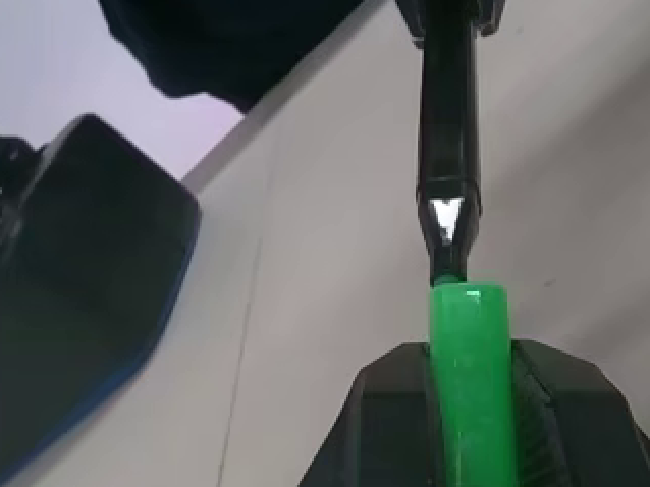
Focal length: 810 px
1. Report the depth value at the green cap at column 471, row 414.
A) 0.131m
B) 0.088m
B
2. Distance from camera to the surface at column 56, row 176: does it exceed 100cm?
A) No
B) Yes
A
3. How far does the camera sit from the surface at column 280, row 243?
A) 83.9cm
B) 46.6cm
B
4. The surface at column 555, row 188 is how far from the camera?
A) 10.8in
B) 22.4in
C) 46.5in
A
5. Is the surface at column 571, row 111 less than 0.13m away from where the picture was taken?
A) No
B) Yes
A
